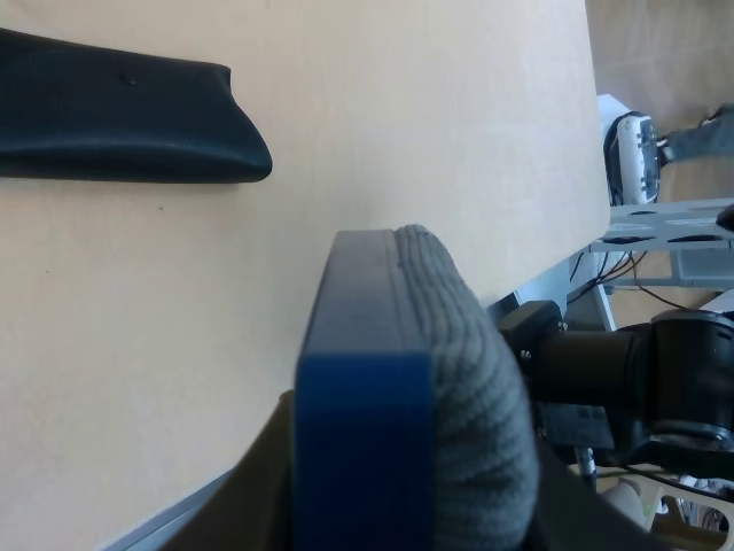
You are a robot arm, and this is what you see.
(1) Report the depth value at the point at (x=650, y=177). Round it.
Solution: ~134 centimetres
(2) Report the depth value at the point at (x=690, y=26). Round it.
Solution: ~292 centimetres
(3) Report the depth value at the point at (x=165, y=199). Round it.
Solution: ~41 centimetres
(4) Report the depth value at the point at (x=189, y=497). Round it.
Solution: ~42 centimetres
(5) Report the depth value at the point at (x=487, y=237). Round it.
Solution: ~65 centimetres
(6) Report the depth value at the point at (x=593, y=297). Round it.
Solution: ~155 centimetres
